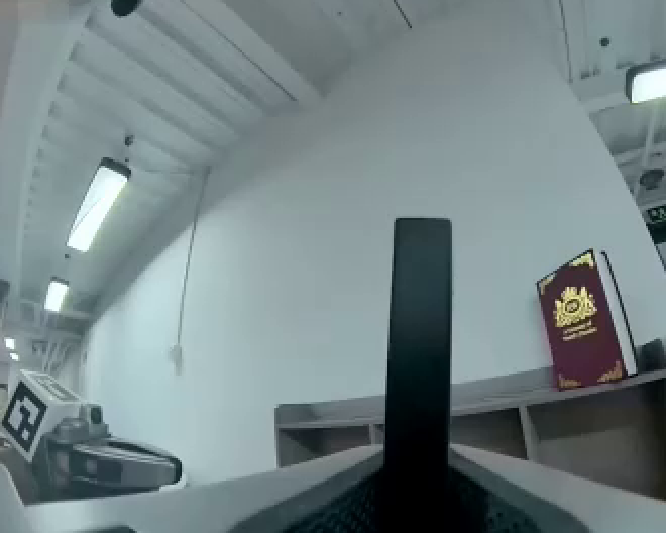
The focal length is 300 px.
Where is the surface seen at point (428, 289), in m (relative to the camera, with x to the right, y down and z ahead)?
(0.026, 0.006, 0.080)

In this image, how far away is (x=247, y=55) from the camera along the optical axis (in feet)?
4.60

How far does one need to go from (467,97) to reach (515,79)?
0.564ft

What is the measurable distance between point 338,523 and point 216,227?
6.068 ft

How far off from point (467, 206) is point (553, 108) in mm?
406

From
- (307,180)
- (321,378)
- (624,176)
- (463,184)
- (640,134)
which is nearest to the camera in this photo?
(463,184)

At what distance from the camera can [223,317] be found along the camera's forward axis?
54.53 inches

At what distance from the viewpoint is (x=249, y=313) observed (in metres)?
1.25

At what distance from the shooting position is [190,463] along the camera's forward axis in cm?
125.2

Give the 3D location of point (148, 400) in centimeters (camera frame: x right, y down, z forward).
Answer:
(-120.7, 79.2, 178.0)

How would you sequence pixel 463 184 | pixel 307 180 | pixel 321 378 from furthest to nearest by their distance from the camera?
pixel 307 180 → pixel 321 378 → pixel 463 184

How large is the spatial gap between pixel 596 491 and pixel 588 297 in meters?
0.49

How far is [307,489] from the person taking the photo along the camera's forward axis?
64 millimetres

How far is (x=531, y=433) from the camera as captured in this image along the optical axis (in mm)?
380

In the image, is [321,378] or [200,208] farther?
[200,208]

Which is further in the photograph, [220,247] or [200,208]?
[200,208]

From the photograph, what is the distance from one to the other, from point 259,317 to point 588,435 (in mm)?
1110

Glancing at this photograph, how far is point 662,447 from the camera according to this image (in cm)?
27.3

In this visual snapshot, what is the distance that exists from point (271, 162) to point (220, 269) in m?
0.59

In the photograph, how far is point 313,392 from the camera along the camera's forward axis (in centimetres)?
88.0

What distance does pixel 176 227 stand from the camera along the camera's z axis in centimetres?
231.8

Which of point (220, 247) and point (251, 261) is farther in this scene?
point (220, 247)

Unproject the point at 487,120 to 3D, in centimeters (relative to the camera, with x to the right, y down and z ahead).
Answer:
(44.2, -46.4, 81.0)
